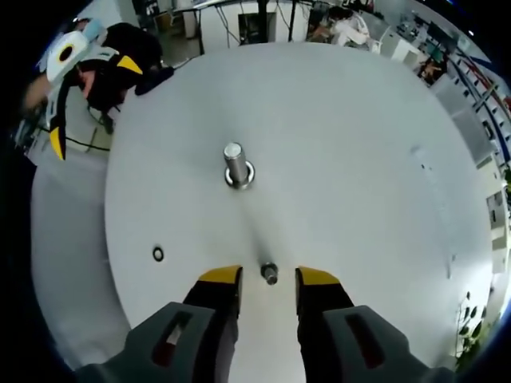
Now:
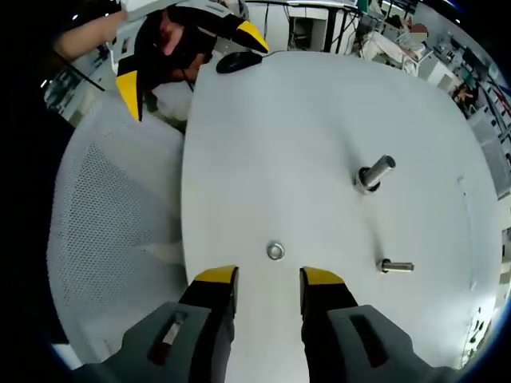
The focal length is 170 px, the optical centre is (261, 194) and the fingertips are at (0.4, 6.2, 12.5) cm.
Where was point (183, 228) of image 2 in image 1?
[109, 248]
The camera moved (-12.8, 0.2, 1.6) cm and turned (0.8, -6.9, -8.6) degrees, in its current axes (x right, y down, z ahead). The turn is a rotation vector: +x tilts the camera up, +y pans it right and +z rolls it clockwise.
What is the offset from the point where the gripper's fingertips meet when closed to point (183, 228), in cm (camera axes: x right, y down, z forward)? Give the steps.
In image 1: (109, 248)
Lens distortion: too large to triangulate
Depth ~ 19.2 cm
Right of the camera ~ -9.7 cm
Down from the camera ~ 4.2 cm
From the fingertips = (right, down, depth) - fingertips = (-9.7, 4.2, 19.2) - (0.4, 6.2, 12.5) = (-10.1, -2.0, 6.7) cm
Is that point where the fingertips would close? no
